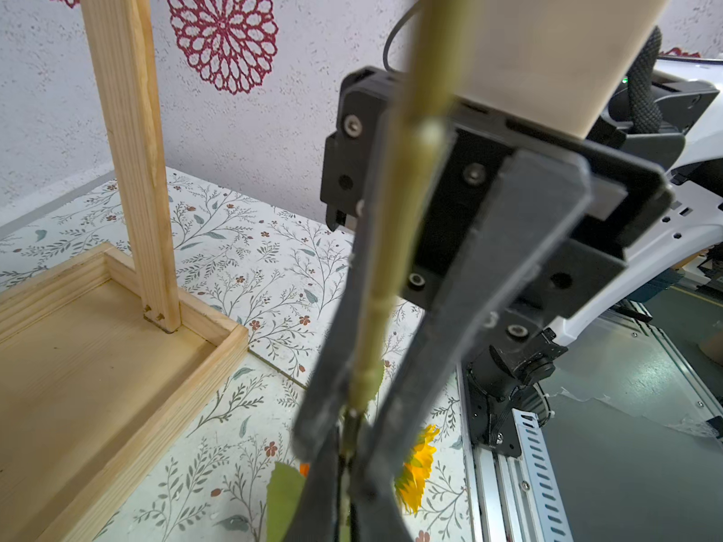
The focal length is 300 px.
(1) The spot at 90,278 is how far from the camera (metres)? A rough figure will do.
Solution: 0.39
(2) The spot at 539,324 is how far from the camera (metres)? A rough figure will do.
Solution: 0.10
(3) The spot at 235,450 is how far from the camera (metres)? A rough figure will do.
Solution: 0.32
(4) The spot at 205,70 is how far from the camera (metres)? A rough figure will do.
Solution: 0.59
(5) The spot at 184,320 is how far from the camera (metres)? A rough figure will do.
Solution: 0.39
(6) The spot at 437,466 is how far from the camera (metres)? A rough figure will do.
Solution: 0.39
